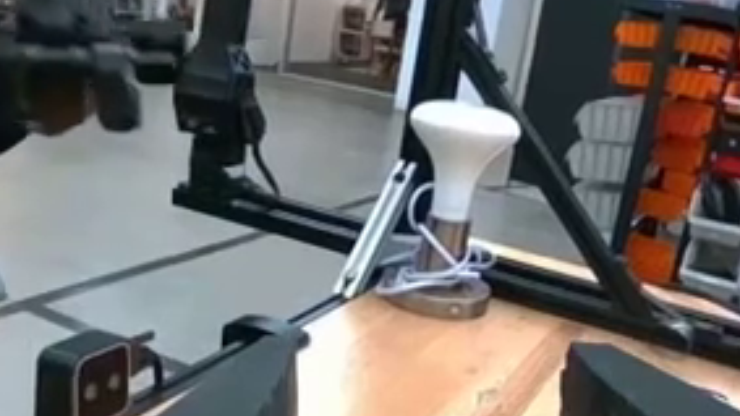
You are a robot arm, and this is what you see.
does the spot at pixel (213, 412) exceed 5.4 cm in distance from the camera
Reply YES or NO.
YES
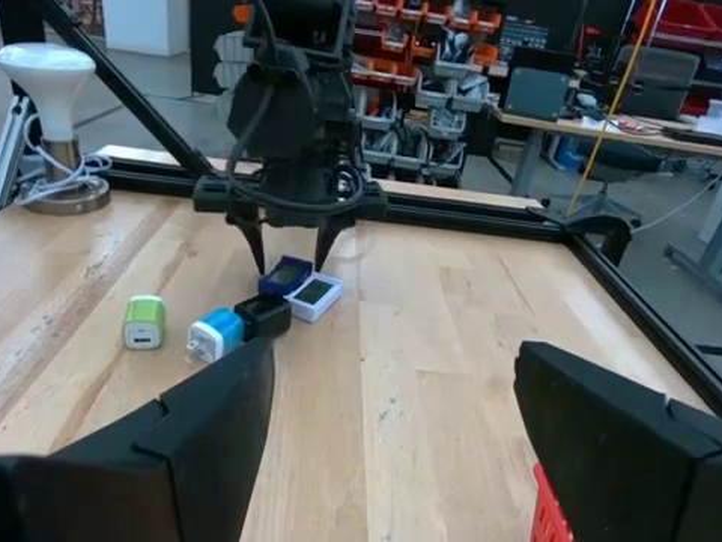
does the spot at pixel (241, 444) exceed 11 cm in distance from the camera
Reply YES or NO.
NO
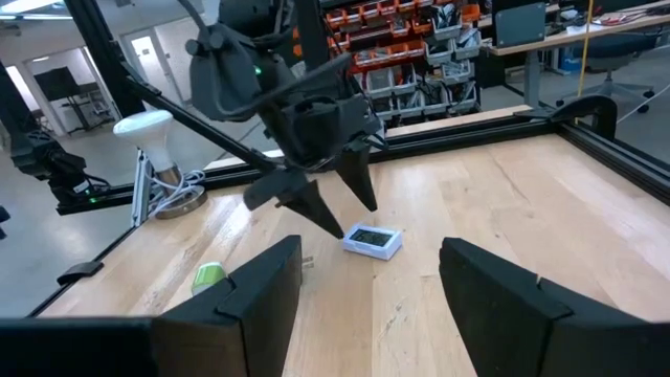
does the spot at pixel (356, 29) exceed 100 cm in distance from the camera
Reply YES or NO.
YES
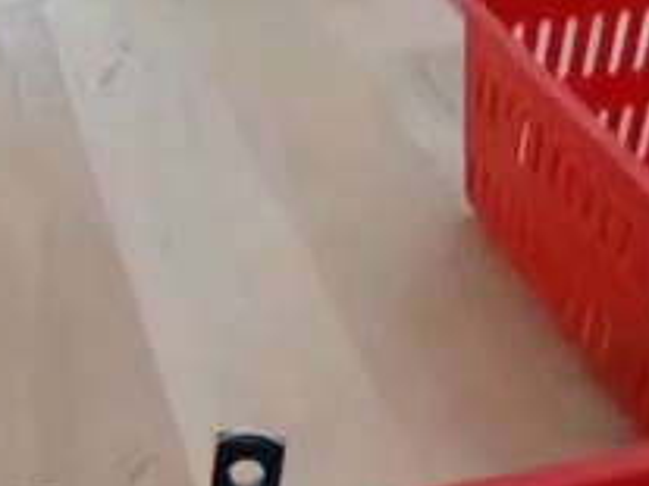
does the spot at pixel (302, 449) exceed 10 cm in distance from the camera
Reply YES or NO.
YES
